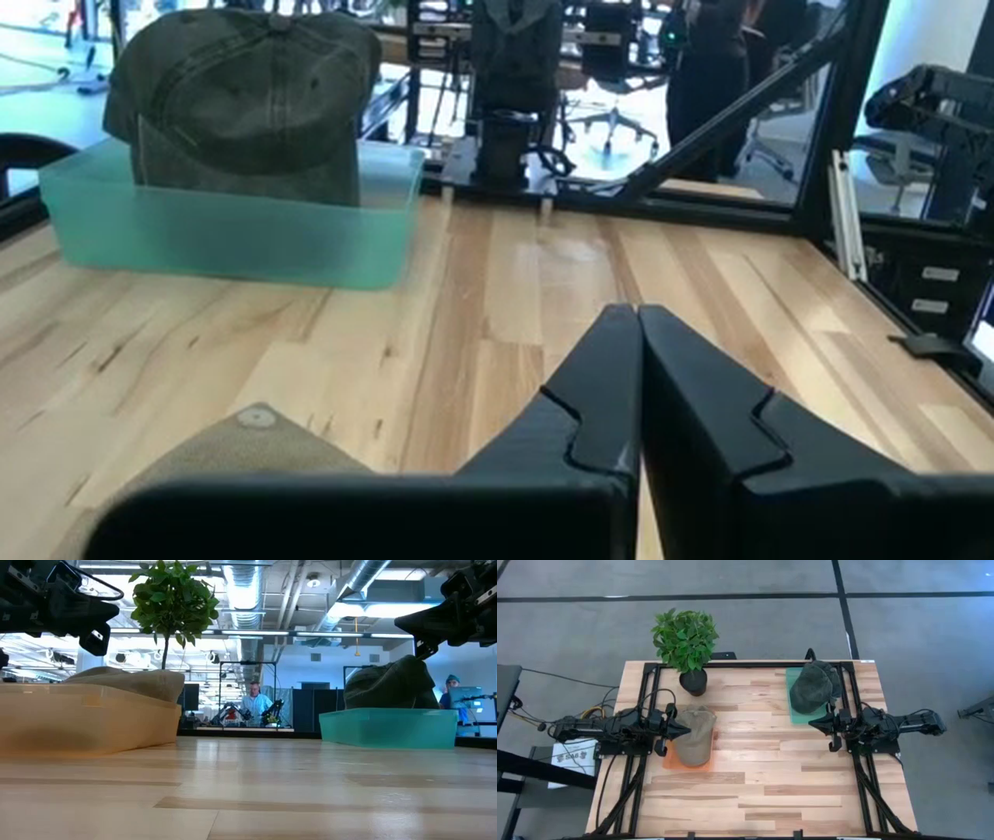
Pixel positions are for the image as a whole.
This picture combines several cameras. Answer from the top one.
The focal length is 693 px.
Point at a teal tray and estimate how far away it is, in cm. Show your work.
Position in the image: (235, 227)
Edges: (50, 212), (414, 216)
Span in pixels = sqrt((414 - 50)^2 + (216 - 212)^2) = 364 px
Physical span ≈ 24.8 cm
Depth = focal length * physical span / span in pixels = 693 * 24.8 / 364 = 47.2 cm
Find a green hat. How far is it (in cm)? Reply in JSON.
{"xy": [244, 99], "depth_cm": 53.2}
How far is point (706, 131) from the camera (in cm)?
76.0
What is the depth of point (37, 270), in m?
0.477
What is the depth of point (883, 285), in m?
0.832
